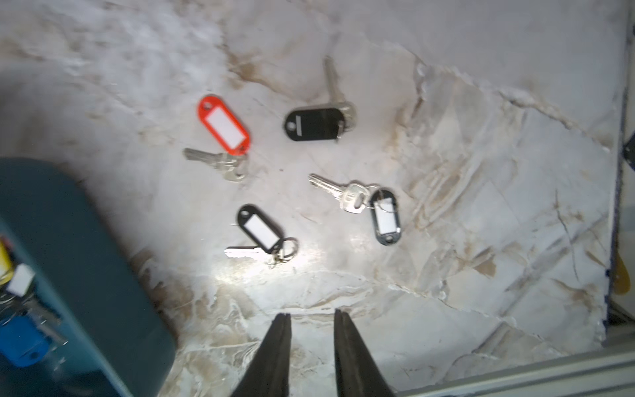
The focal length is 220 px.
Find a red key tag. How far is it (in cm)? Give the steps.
Pixel: (217, 117)
Edge pixels: (213, 135), (235, 116)
Apparent size = sqrt((235 - 213)^2 + (135 - 116)^2) = 29 px
True size ≈ 2.2 cm
Distance from the camera = focal length * true size / apparent size = 220 * 2.2 / 29 = 16.7 cm
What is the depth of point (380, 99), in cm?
17.4
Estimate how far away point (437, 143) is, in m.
0.182
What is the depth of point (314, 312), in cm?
22.2
